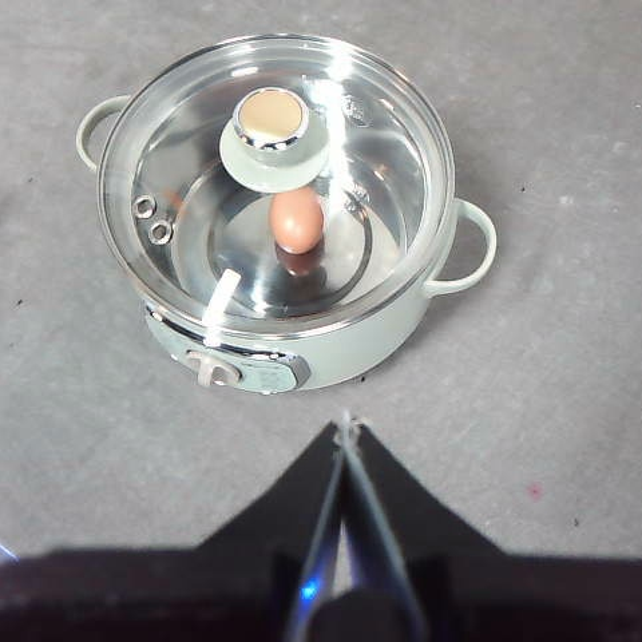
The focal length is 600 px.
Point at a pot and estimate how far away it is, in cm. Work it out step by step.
Pixel: (415, 314)
Edge pixels: (206, 46), (368, 371)
Apparent span = sqrt((368 - 206)**2 + (371 - 46)**2) = 363 px
Actual span ~ 26.3 cm
Depth = focal length * actual span / apparent span = 600 * 26.3 / 363 = 43.5 cm
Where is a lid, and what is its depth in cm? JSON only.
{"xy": [202, 133], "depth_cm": 45.7}
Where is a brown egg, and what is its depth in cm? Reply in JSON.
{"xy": [297, 220], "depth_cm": 44.6}
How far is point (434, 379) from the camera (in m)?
0.496
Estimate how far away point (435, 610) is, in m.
0.063
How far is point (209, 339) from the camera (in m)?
0.381
